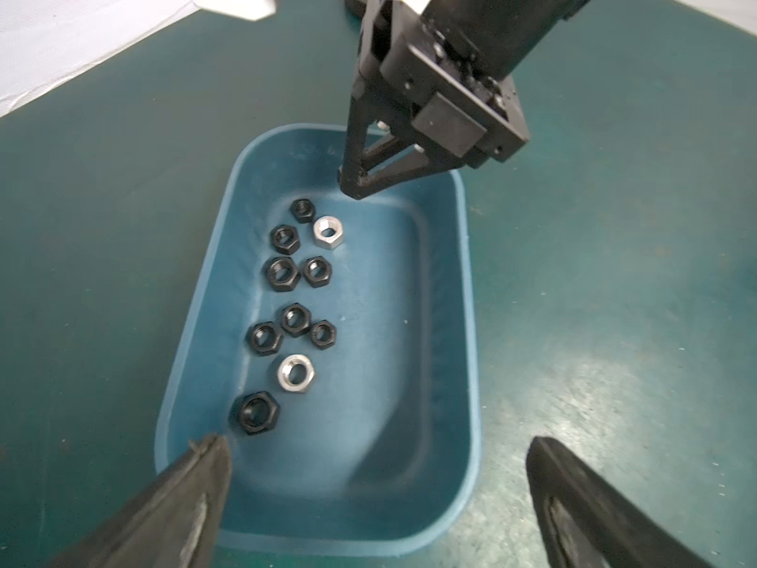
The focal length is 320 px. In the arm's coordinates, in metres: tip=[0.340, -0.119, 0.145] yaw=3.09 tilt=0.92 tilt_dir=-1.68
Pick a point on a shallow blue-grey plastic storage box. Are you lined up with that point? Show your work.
Shallow blue-grey plastic storage box: at (356, 480)
Going straight down, the gripper lands at: (366, 445)
Offset right in the picture ≈ -0.006 m
Offset up in the picture ≈ -0.018 m
Picture right, in the arm's axes = (cos(yaw), sin(yaw)) = (cos(3.09), sin(3.09)) = (-0.999, 0.052)
Picture up, in the arm's axes = (-sin(yaw), cos(yaw)) = (-0.052, -0.999)
Move = offset right × picture right + offset up × picture up = -0.006 × (-0.999, 0.052) + (-0.018) × (-0.052, -0.999) = (0.007, 0.018) m
Target = tip + move = (0.340, -0.119) + (0.007, 0.018) = (0.347, -0.101) m
Distance to move = √(0.007² + 0.018²) = 0.019 m
Lined up (within 0.02 m)? 0.019 < 0.02, so yes
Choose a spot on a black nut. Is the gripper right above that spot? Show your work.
Black nut: at (315, 270)
Going straight down, the gripper lands at: (366, 445)
Offset right in the picture ≈ -0.042 m
Offset up in the picture ≈ 0.119 m
Picture right, in the arm's axes = (cos(yaw), sin(yaw)) = (cos(3.09), sin(3.09)) = (-0.999, 0.052)
Picture up, in the arm's axes = (-sin(yaw), cos(yaw)) = (-0.052, -0.999)
Move = offset right × picture right + offset up × picture up = -0.042 × (-0.999, 0.052) + 0.119 × (-0.052, -0.999) = (0.036, -0.121) m
Target = tip + move = (0.340, -0.119) + (0.036, -0.121) = (0.376, -0.240) m
Distance to move = √(0.036² + (-0.121)²) = 0.126 m
Lined up (within 0.02 m)? 0.126 ≥ 0.02, so no
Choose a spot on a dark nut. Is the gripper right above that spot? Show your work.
Dark nut: at (281, 270)
Going straight down, the gripper lands at: (366, 445)
Offset right in the picture ≈ -0.069 m
Offset up in the picture ≈ 0.119 m
Picture right, in the arm's axes = (cos(yaw), sin(yaw)) = (cos(3.09), sin(3.09)) = (-0.999, 0.052)
Picture up, in the arm's axes = (-sin(yaw), cos(yaw)) = (-0.052, -0.999)
Move = offset right × picture right + offset up × picture up = -0.069 × (-0.999, 0.052) + 0.119 × (-0.052, -0.999) = (0.063, -0.122) m
Target = tip + move = (0.340, -0.119) + (0.063, -0.122) = (0.403, -0.241) m
Distance to move = √(0.063² + (-0.122)²) = 0.137 m
Lined up (within 0.02 m)? 0.137 ≥ 0.02, so no
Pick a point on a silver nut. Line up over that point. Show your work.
Silver nut: at (328, 227)
Going straight down, the gripper lands at: (366, 445)
Offset right in the picture ≈ -0.034 m
Offset up in the picture ≈ 0.158 m
Picture right, in the arm's axes = (cos(yaw), sin(yaw)) = (cos(3.09), sin(3.09)) = (-0.999, 0.052)
Picture up, in the arm's axes = (-sin(yaw), cos(yaw)) = (-0.052, -0.999)
Move = offset right × picture right + offset up × picture up = -0.034 × (-0.999, 0.052) + 0.158 × (-0.052, -0.999) = (0.026, -0.160) m
Target = tip + move = (0.340, -0.119) + (0.026, -0.160) = (0.366, -0.279) m
Distance to move = √(0.026² + (-0.160)²) = 0.162 m
Already lined up (within 0.02 m)? 0.162 ≥ 0.02, so no
